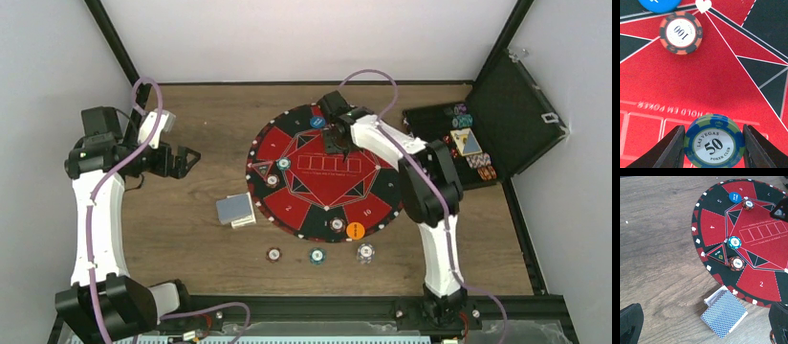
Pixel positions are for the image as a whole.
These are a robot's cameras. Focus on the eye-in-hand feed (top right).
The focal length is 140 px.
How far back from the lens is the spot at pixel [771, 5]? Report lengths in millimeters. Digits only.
140
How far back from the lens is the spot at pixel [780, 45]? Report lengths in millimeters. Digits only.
141
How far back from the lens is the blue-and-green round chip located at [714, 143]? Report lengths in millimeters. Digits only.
86
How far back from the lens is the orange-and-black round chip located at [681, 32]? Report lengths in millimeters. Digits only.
127
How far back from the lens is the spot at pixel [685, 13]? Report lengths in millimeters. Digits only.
128
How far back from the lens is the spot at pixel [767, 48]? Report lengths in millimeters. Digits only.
141
